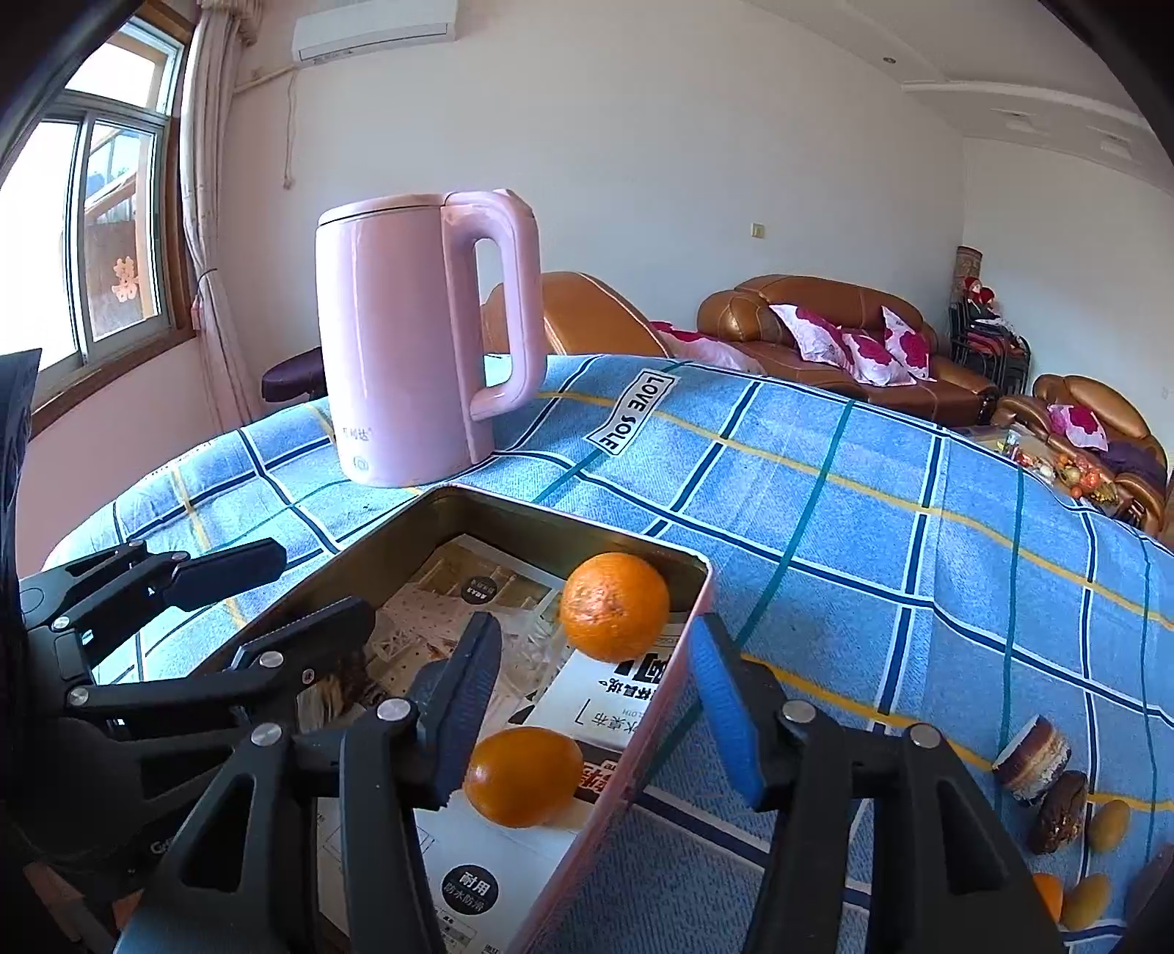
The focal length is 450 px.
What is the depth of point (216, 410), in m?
1.412
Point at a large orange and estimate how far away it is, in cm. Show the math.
Location: (615, 617)
Opposite edges: (585, 655), (643, 558)
Apparent size = √((643 - 585)² + (655 - 558)²) = 113 px
Real size ≈ 4.6 cm
Depth = focal length × real size / apparent size = 450 × 4.6 / 113 = 18.3 cm
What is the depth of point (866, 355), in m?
1.933
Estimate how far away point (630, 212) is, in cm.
193.5
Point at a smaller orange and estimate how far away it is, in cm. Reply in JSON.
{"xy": [523, 775], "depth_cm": 11.8}
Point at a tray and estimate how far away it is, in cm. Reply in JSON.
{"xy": [573, 525], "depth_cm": 20.7}
